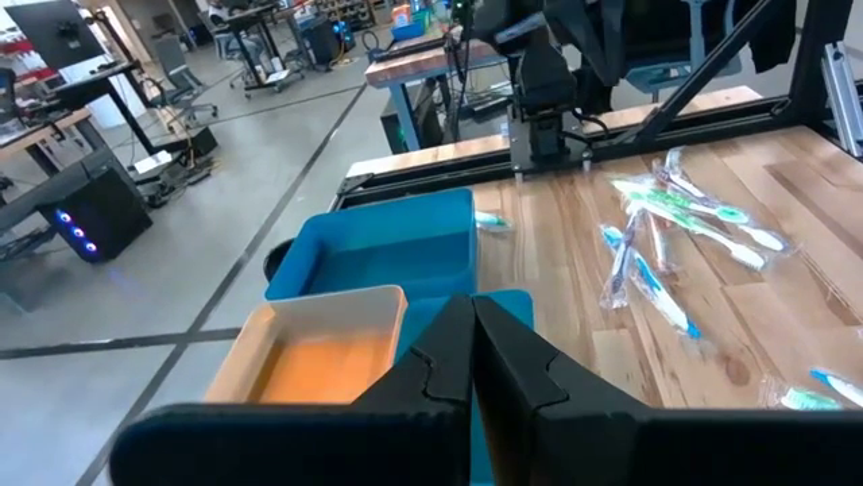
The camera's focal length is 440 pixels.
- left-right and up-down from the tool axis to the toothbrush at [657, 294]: 221 millimetres right, then 146 millimetres down
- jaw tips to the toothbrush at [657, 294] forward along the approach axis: 314 millimetres
